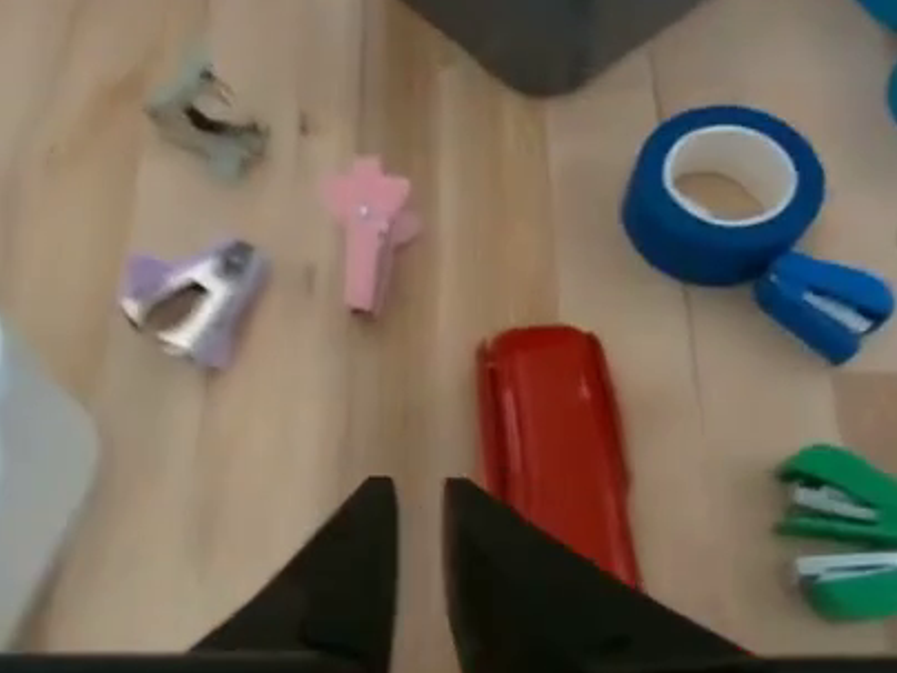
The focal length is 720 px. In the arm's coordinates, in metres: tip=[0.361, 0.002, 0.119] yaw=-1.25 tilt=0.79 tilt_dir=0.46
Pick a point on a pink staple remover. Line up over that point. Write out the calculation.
Pink staple remover: at (367, 196)
Spot straight below the gripper: (448, 616)
Gap right in the image ≈ -0.019 m
Gap up in the image ≈ 0.137 m
Image right, in the arm's axes = (cos(yaw), sin(yaw)) = (cos(-1.25), sin(-1.25)) = (0.315, -0.949)
Image up, in the arm's axes = (-sin(yaw), cos(yaw)) = (0.949, 0.315)
Move = gap right × image right + gap up × image up = -0.019 × (0.315, -0.949) + 0.137 × (0.949, 0.315) = (0.124, 0.061) m
New position = tip + move = (0.361, 0.002) + (0.124, 0.061) = (0.485, 0.063) m
Distance to move = √(0.124² + 0.061²) = 0.138 m
Lined up before the move (within 0.02 m)? 0.138 ≥ 0.02, so no
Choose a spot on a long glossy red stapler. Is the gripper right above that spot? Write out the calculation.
Long glossy red stapler: at (551, 423)
Spot straight below the gripper: (448, 616)
Gap right in the image ≈ 0.034 m
Gap up in the image ≈ 0.050 m
Image right, in the arm's axes = (cos(yaw), sin(yaw)) = (cos(-1.25), sin(-1.25)) = (0.315, -0.949)
Image up, in the arm's axes = (-sin(yaw), cos(yaw)) = (0.949, 0.315)
Move = gap right × image right + gap up × image up = 0.034 × (0.315, -0.949) + 0.050 × (0.949, 0.315) = (0.058, -0.017) m
New position = tip + move = (0.361, 0.002) + (0.058, -0.017) = (0.419, -0.015) m
Distance to move = √(0.058² + (-0.017)²) = 0.060 m
Lined up (within 0.02 m)? 0.060 ≥ 0.02, so no
